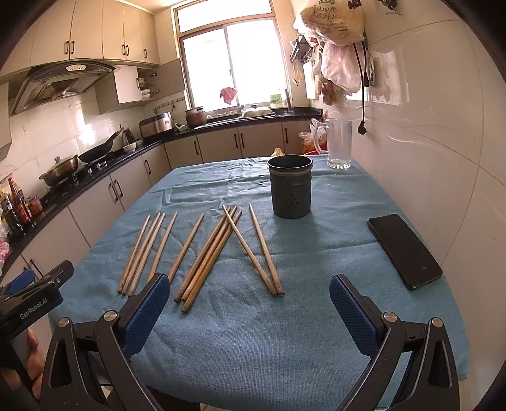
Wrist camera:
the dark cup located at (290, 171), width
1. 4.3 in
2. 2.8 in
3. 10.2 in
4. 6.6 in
2.

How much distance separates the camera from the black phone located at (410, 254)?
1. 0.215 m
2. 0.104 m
1.

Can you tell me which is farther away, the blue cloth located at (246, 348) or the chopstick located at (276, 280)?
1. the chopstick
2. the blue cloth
1.

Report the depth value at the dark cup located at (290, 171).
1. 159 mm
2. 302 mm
2.

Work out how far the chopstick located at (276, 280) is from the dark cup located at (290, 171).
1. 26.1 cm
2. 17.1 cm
2.

